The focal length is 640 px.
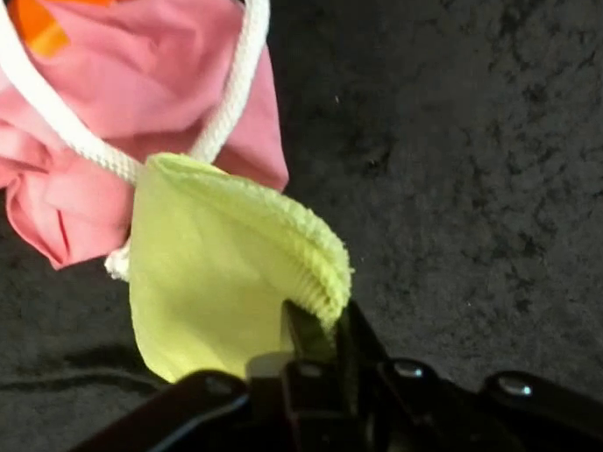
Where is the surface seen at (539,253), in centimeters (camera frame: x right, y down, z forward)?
(17.3, 2.1, 50.6)

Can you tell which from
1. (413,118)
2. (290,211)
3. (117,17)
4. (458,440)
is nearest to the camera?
(458,440)

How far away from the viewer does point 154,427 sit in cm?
10.3

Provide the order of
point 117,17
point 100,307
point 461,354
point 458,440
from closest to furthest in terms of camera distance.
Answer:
point 458,440 < point 117,17 < point 100,307 < point 461,354

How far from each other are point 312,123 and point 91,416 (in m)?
0.253

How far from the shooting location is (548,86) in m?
0.480

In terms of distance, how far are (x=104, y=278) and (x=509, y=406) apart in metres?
0.338

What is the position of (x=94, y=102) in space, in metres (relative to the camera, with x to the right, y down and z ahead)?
(-0.110, -0.066, 0.333)

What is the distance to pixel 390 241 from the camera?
0.471 metres

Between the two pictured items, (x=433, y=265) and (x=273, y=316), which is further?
(x=433, y=265)

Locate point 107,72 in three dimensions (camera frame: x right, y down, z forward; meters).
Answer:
(-0.103, -0.082, 0.334)

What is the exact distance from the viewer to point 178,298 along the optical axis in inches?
7.20

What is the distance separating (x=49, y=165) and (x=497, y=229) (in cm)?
31.8

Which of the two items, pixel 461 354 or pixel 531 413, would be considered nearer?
pixel 531 413

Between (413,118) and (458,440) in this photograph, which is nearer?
(458,440)

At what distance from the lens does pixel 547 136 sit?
0.486 m

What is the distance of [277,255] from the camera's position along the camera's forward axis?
16.9 centimetres

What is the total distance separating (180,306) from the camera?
18.3 cm

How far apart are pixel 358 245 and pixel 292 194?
62 mm

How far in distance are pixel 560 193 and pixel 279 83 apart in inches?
8.80

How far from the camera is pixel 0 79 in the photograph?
0.329m

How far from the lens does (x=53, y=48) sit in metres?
0.325

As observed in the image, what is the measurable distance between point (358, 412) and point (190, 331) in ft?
0.207
